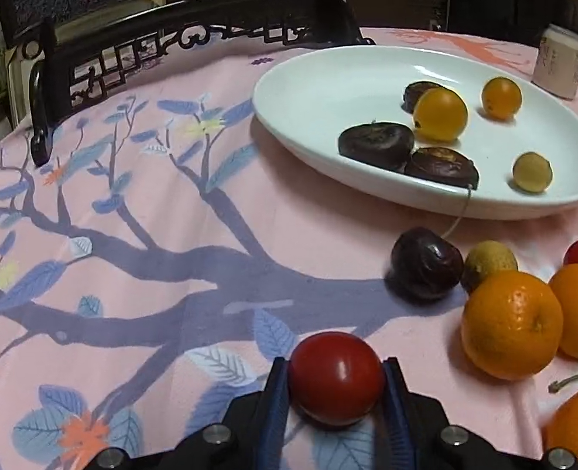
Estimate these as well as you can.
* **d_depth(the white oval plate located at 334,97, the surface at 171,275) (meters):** 0.115
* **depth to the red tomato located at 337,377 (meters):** 0.099
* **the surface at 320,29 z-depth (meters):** 0.416
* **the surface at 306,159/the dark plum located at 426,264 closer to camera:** dark plum located at 426,264
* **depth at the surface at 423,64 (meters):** 0.313
